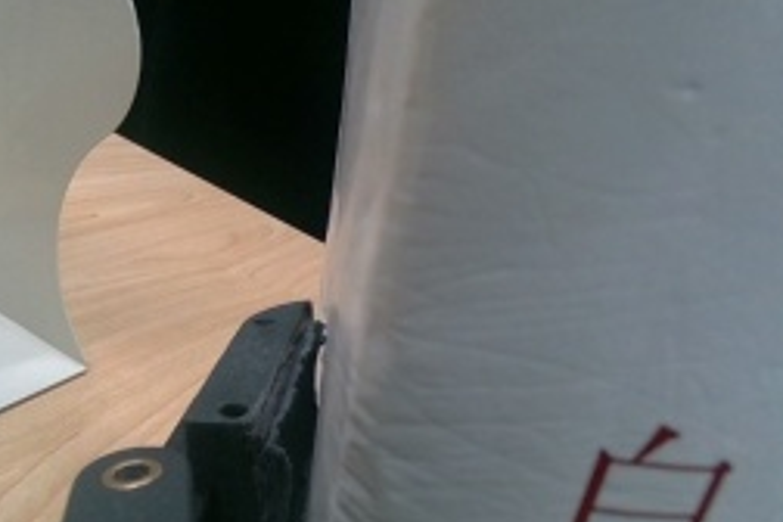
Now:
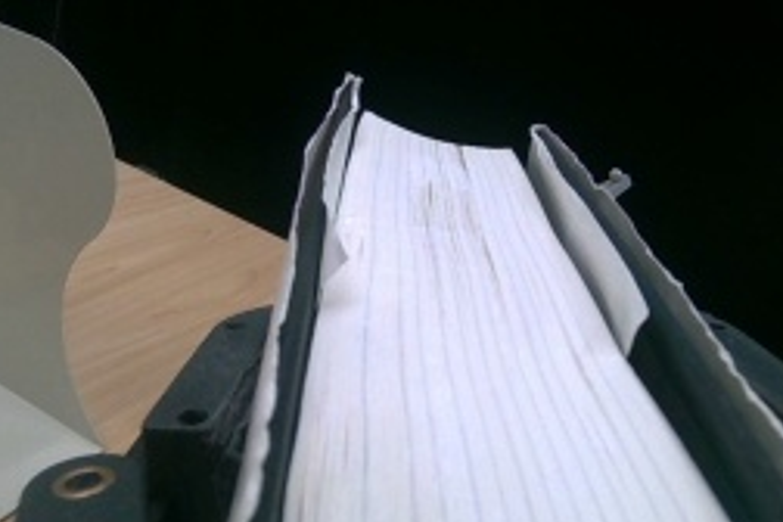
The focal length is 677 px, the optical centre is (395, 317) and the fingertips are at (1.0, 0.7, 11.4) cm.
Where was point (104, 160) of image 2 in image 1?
[127, 52]
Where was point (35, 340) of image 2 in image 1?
[26, 250]
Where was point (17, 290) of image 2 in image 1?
[11, 196]
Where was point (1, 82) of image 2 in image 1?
out of view
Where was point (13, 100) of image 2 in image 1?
out of view
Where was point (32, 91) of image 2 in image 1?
out of view
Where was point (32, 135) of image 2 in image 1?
[51, 25]
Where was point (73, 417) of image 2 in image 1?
[58, 337]
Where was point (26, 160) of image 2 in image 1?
[41, 52]
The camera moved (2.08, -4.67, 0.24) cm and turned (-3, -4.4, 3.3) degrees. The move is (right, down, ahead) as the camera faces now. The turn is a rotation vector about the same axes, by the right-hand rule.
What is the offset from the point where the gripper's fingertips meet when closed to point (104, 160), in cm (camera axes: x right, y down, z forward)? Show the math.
Same point in image 1: (127, 52)
Lens distortion: small
Corrected for the turn = (127, 52) rotated by (3, 4.4, -3.3) degrees = (165, 33)
Disparity in y = 33 - 160 = -127 px
Pixels from centre = 33 - 317 = -284 px
Depth = (focal length × move down - pixels from centre × move ahead) / disparity = (677 × (-4.67) - (-284) × 0.24) / (-127) = (-3161.59 - (-68.16)) / (-127) = -3093.43 / (-127) = 24.4 cm
Right of the camera = (x - centre x) × depth / focal length = (104 - 395) × 24.4 / 677 = -10.5 cm
Down from the camera = (y - centre y) × depth / focal length = (160 - 317) × 24.4 / 677 = -5.7 cm
Offset = (right, down, depth) - fingertips = (-10.5, -5.7, 24.4) - (1.0, 0.7, 11.4) = (-11.5, -6.4, 13.0) cm
Between the fingers? no
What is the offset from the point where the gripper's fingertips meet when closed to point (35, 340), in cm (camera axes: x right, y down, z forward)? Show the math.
Same point in image 1: (26, 250)
Lens distortion: small
Corrected for the turn = (26, 250) rotated by (3, 4.4, -3.3) degrees = (85, 236)
Disparity in y = 236 - 340 = -104 px
Pixels from centre = 236 - 317 = -81 px
Depth = (focal length × move down - pixels from centre × move ahead) / disparity = (677 × (-4.67) - (-81) × 0.24) / (-104) = (-3161.59 - (-19.44)) / (-104) = -3142.15 / (-104) = 30.2 cm
Right of the camera = (x - centre x) × depth / focal length = (35 - 395) × 30.2 / 677 = -16.1 cm
Down from the camera = (y - centre y) × depth / focal length = (340 - 317) × 30.2 / 677 = 1.0 cm
Offset = (right, down, depth) - fingertips = (-16.1, 1.0, 30.2) - (1.0, 0.7, 11.4) = (-17.1, 0.3, 18.8) cm
Between the fingers? no
